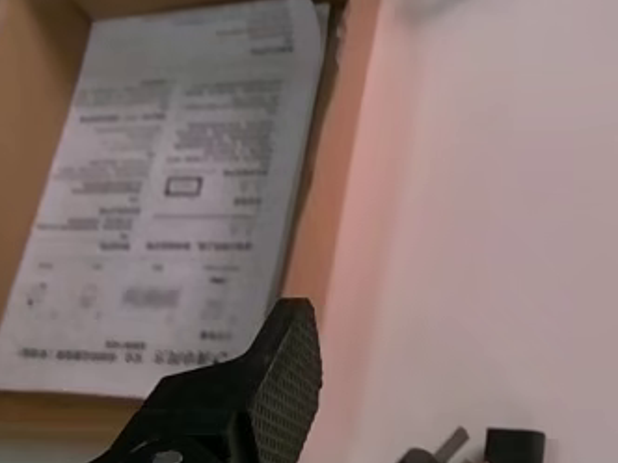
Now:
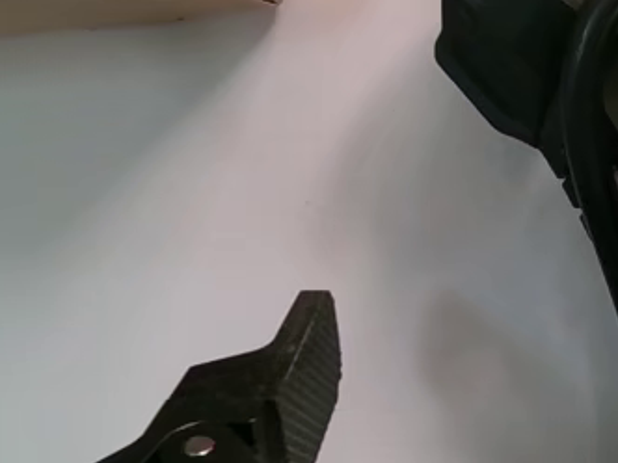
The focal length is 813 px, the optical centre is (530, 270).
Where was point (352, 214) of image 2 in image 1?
out of view
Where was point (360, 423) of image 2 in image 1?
out of view
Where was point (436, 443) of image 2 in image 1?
out of view
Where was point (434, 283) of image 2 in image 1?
out of view
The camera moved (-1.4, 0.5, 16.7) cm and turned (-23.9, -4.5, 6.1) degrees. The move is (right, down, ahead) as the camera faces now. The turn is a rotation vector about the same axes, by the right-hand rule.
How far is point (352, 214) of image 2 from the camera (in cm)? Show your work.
Same point in image 1: out of view, so can't triangulate
Depth ≈ 18.9 cm
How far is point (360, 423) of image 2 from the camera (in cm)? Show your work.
Same point in image 1: out of view, so can't triangulate
Depth ≈ 19.4 cm
